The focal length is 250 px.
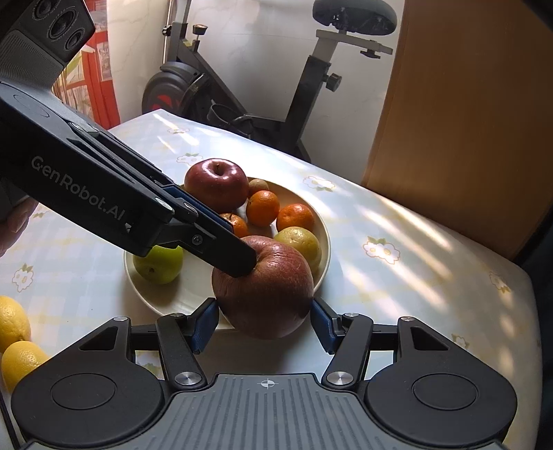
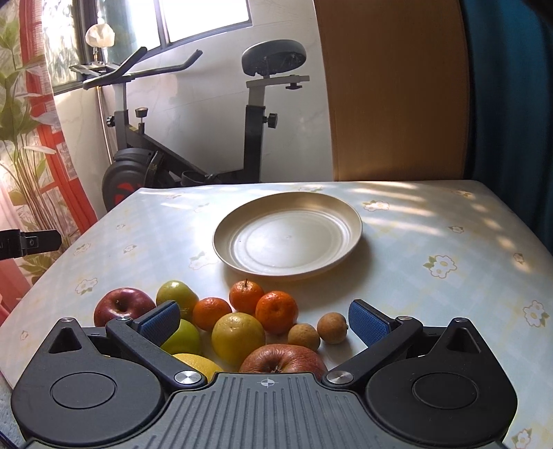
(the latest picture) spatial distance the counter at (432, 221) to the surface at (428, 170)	21.5 cm.
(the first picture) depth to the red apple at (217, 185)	25.0 cm.
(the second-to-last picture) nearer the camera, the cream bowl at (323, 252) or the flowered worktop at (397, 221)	The cream bowl.
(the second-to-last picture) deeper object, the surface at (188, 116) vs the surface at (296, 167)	The surface at (188, 116).
